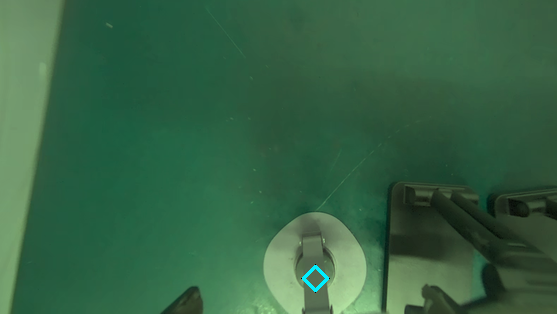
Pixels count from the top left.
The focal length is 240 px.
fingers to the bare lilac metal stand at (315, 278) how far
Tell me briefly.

Straight-line range from the fingertips to the bare lilac metal stand at (315, 278): 3.0 inches.

